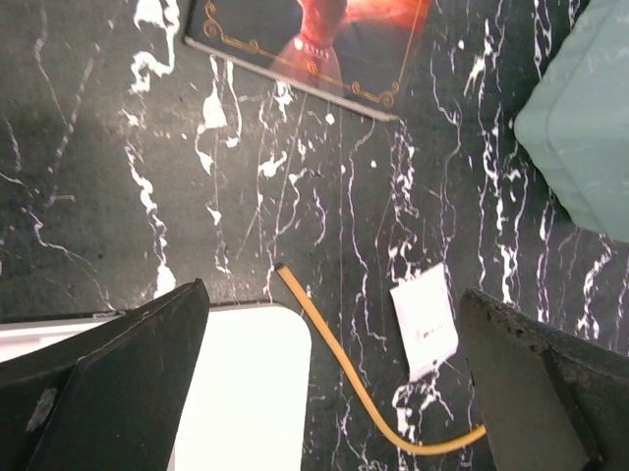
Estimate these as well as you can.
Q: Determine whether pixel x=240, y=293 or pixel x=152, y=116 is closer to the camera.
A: Of pixel x=240, y=293 and pixel x=152, y=116, the lower depth value goes to pixel x=152, y=116.
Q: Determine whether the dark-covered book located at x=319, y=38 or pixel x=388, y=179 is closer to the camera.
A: Of the dark-covered book located at x=319, y=38 and pixel x=388, y=179, the lower depth value goes to the dark-covered book located at x=319, y=38.
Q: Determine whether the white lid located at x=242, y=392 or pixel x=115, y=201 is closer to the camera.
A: Of the white lid located at x=242, y=392 and pixel x=115, y=201, the lower depth value goes to pixel x=115, y=201.
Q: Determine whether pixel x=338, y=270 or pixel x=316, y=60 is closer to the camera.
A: Of pixel x=338, y=270 and pixel x=316, y=60, the lower depth value goes to pixel x=316, y=60.
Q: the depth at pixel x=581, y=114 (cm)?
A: The image puts pixel x=581, y=114 at a depth of 31 centimetres.
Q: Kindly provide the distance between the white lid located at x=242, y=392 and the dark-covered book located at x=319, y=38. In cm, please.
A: As the crow flies, the white lid located at x=242, y=392 to the dark-covered book located at x=319, y=38 is 24 centimetres.
